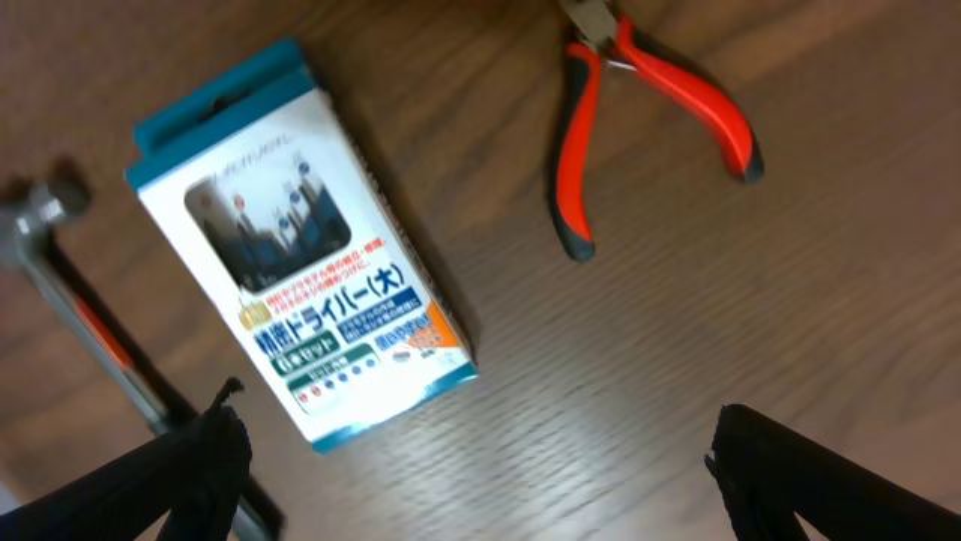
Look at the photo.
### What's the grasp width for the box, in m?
0.076 meters

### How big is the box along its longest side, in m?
0.147 meters

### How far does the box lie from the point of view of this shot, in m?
0.184 meters

